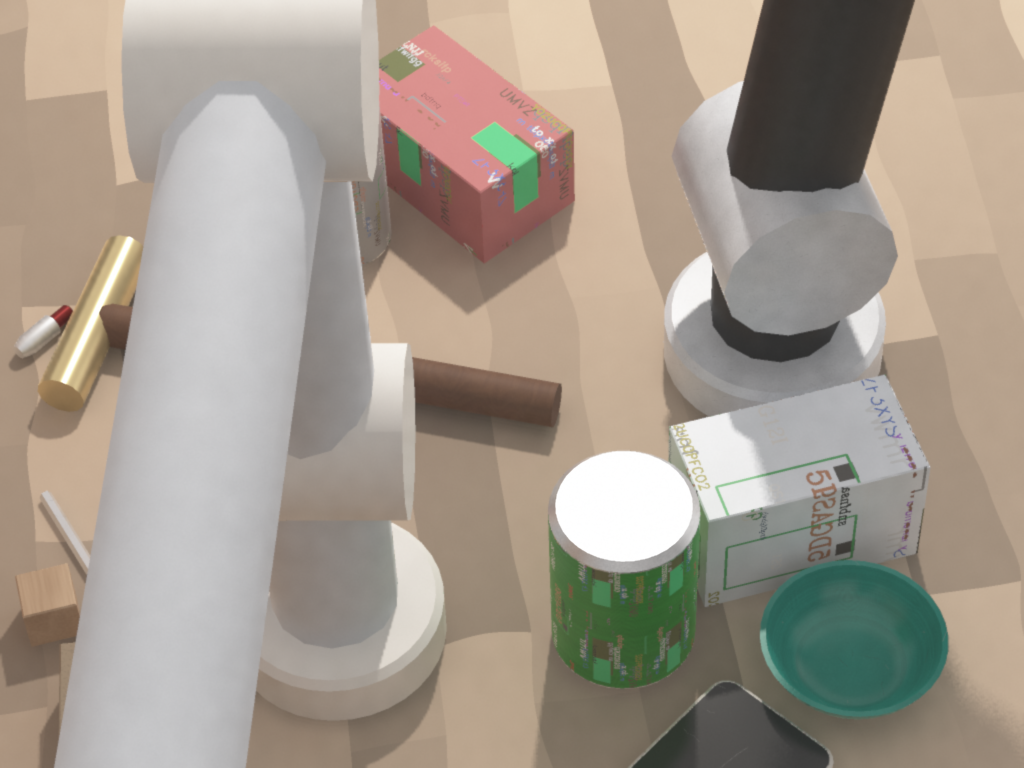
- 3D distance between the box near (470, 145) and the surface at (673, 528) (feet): 1
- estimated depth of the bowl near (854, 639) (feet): 5
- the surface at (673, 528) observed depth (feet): 4
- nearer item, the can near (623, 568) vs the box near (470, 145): can
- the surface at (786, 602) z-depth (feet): 4
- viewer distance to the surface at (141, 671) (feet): 3
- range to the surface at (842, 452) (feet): 4
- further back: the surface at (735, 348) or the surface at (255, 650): surface at (735, 348)
